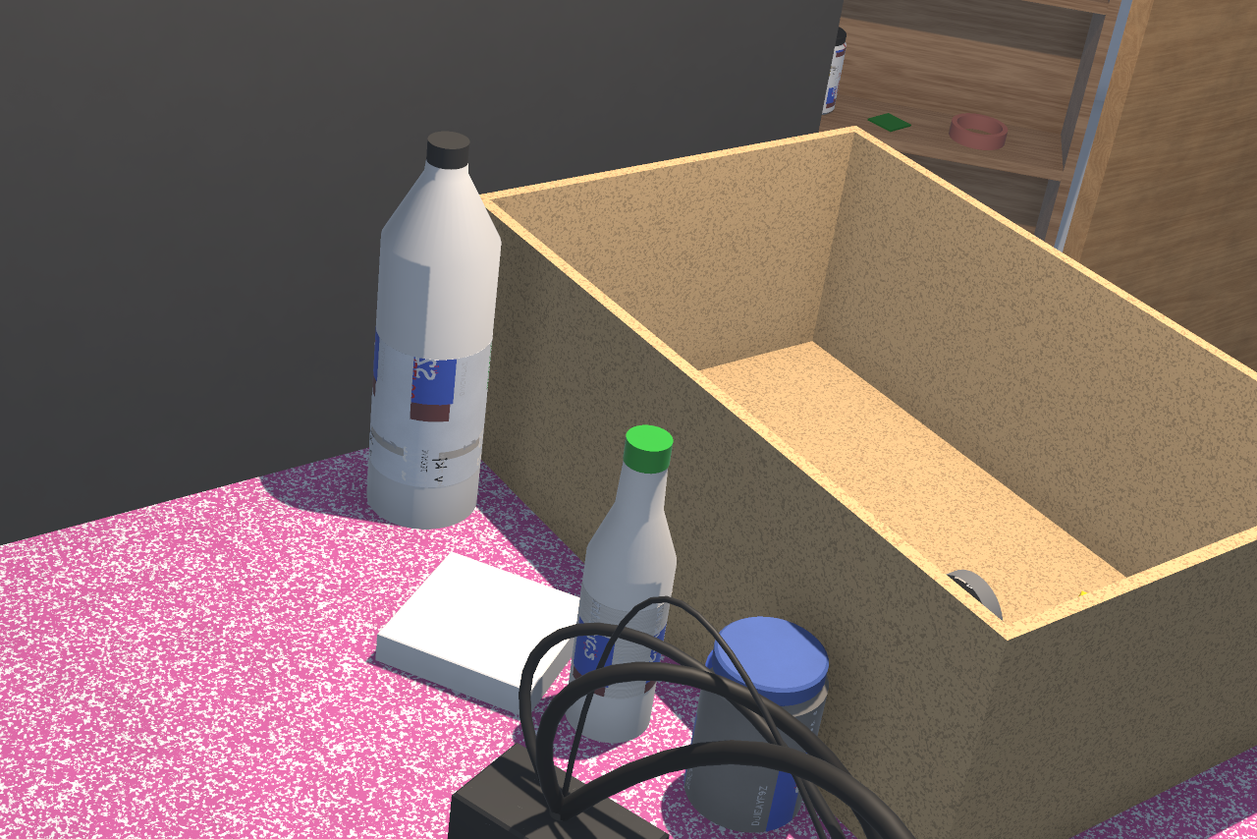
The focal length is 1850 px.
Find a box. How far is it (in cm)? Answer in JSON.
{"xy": [479, 632], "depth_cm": 130.9}
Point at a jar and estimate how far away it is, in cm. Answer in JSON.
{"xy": [781, 678], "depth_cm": 115.1}
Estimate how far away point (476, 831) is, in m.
1.14
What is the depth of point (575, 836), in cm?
111.7
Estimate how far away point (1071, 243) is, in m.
2.62
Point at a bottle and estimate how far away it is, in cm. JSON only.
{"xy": [433, 345], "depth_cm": 135.5}
